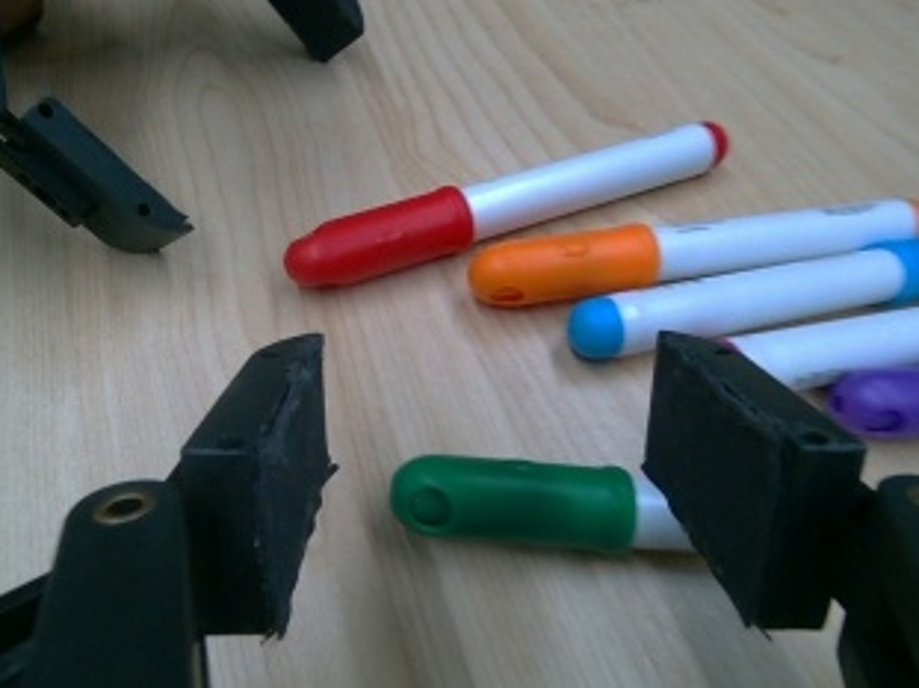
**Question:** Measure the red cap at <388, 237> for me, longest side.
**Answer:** I'd say 0.047 meters.

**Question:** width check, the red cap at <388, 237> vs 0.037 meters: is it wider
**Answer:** no

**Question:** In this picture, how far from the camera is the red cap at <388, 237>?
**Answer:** I'd estimate 0.156 meters.

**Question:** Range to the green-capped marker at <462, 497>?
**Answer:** About 0.124 meters.

